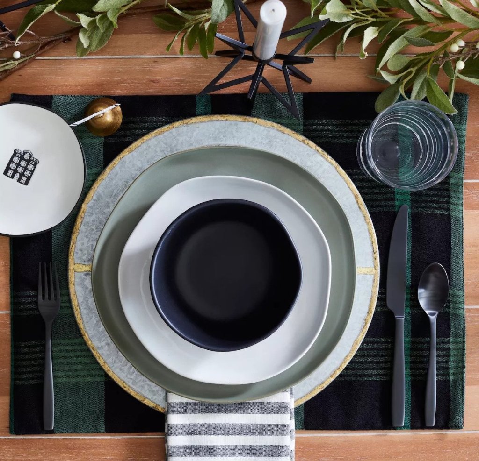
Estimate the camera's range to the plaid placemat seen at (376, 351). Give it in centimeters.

73.1

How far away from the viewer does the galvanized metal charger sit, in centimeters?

67.7

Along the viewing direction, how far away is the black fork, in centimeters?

71.7

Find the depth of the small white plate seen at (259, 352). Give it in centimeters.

65.0

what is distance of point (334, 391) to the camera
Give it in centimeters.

73.4

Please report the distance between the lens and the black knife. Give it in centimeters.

72.2

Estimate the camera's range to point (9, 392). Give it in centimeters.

73.4

